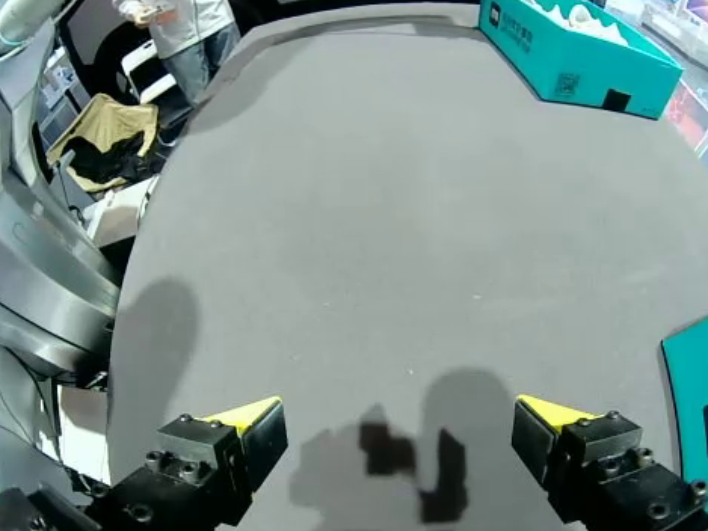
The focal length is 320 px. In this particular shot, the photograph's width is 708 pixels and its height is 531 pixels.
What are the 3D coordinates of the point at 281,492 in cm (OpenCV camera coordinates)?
(-6.7, 18.3, 21.0)

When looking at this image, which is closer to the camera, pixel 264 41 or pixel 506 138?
pixel 506 138

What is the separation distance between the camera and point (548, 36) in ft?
1.057

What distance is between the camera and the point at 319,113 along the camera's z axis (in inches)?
17.07

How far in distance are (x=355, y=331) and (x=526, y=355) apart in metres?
0.148

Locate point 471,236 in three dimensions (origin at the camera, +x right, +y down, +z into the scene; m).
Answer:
(0.113, -0.030, 0.296)

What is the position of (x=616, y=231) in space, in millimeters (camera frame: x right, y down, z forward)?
(293, -45, 271)

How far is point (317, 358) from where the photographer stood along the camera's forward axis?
263mm

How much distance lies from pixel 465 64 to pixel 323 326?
1.684ft

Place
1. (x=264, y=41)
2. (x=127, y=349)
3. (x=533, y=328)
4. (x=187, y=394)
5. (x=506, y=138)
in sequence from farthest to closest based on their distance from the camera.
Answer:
(x=264, y=41) → (x=506, y=138) → (x=127, y=349) → (x=187, y=394) → (x=533, y=328)

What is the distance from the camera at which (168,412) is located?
25.6 centimetres

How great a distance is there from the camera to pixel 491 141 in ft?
1.180

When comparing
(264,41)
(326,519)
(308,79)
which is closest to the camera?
(326,519)

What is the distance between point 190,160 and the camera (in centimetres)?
43.7

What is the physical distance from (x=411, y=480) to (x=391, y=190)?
0.919 ft

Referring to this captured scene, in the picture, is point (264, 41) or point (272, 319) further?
point (264, 41)

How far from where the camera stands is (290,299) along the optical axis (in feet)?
0.964

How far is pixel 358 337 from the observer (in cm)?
26.6

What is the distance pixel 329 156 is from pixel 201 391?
0.300 meters

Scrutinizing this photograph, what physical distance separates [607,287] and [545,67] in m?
0.359

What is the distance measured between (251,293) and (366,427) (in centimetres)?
16.6

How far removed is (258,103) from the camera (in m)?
0.484

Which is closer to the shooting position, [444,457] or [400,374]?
[444,457]
